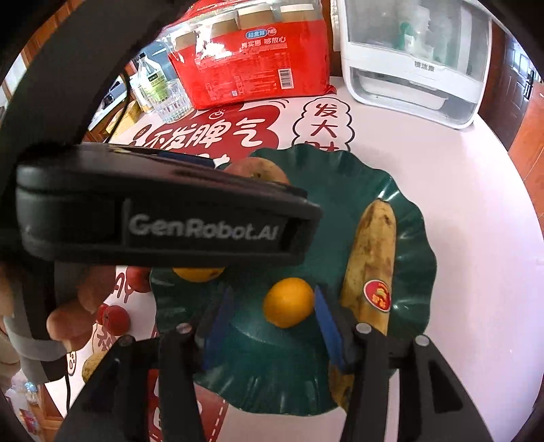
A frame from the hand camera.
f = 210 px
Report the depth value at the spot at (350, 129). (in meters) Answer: The spot at (350, 129) sits about 0.250 meters away.
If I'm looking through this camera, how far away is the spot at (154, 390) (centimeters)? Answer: The spot at (154, 390) sits about 13.2 centimeters away.
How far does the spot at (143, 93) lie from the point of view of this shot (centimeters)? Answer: About 42.2 centimeters.
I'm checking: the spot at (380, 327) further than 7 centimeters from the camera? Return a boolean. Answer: True
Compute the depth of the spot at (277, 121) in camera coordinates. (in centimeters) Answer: The spot at (277, 121) sits about 28.4 centimeters away.
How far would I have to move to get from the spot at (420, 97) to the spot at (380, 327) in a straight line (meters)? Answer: ~0.348 meters
